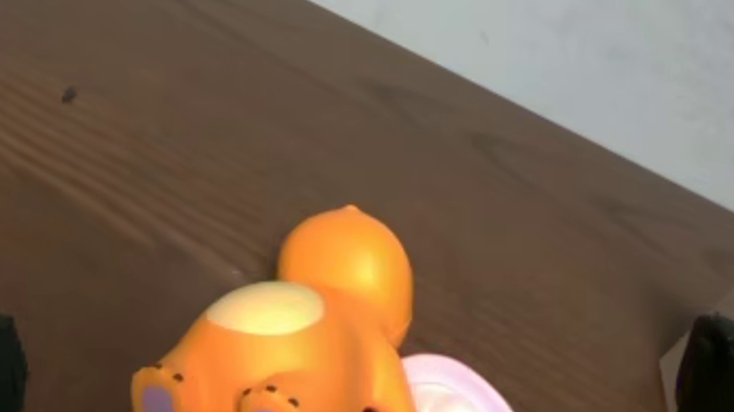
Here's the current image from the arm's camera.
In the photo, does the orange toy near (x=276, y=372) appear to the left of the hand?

yes

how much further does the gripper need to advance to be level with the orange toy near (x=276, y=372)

roughly 84 millimeters

